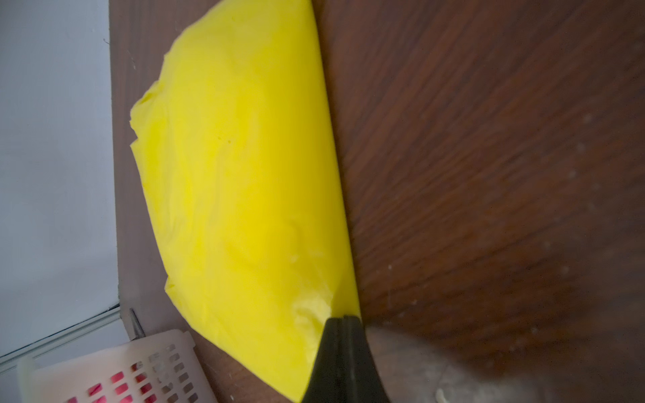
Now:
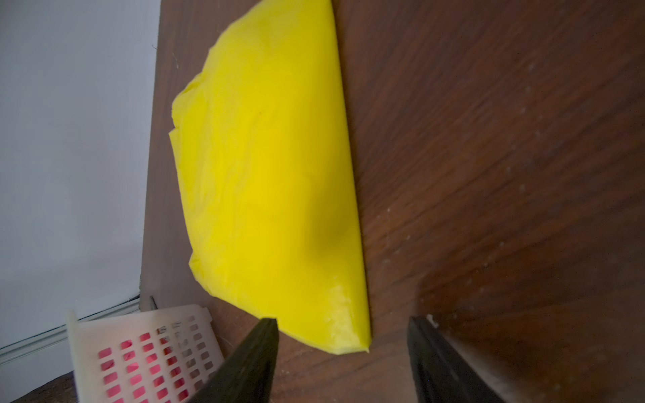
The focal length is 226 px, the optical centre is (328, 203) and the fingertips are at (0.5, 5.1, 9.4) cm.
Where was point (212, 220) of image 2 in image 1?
[184, 250]
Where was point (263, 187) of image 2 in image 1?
[237, 230]
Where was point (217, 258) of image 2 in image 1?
[194, 292]
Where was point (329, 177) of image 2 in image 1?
[317, 227]
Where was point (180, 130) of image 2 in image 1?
[141, 144]
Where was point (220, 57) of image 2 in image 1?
[178, 67]
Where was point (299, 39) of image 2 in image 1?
[272, 54]
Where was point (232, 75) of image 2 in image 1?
[191, 93]
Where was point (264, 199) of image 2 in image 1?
[240, 244]
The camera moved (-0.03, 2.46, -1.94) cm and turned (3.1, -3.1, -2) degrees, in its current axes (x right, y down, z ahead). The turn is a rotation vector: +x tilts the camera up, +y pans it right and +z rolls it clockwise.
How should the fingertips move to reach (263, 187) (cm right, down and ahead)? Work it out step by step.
In image 1: (237, 230)
Lens distortion: small
With the camera's turn undone = (237, 230) rotated by (-3.1, 3.1, 2) degrees = (249, 239)
Disparity in y = 239 - 187 = 52 px
Pixels from centre = 239 - 203 = 36 px
Depth = (focal length * move down - pixels from centre * move ahead) / disparity = (226 * 2.46 - 36 * (-1.94)) / 52 = (555.96 - (-69.84)) / 52 = 625.8 / 52 = 12.0 cm
Right of the camera = (x - centre x) * depth / focal length = (263 - 328) * 12.0 / 226 = -3.5 cm
Down from the camera = (y - centre y) * depth / focal length = (187 - 203) * 12.0 / 226 = -0.8 cm
From the fingertips = (right, down, depth) - fingertips = (-3.5, -0.8, 12.0) - (0.5, 5.1, 9.4) = (-4.0, -5.9, 2.6) cm
Between the fingers? no
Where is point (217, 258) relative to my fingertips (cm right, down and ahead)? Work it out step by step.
In image 1: (194, 292)
Lens distortion: small
With the camera's turn undone = (194, 292) rotated by (-3.1, 3.1, 2) degrees = (204, 299)
Disparity in y = 299 - 258 = 41 px
Pixels from centre = 299 - 203 = 96 px
Depth = (focal length * move down - pixels from centre * move ahead) / disparity = (226 * 2.46 - 96 * (-1.94)) / 41 = (555.96 - (-186.24)) / 41 = 742.2 / 41 = 18.1 cm
Right of the camera ≈ -8.9 cm
Down from the camera ≈ 4.1 cm
From the fingertips = (right, down, depth) - fingertips = (-8.9, 4.1, 18.1) - (0.5, 5.1, 9.4) = (-9.4, -1.0, 8.7) cm
Between the fingers? no
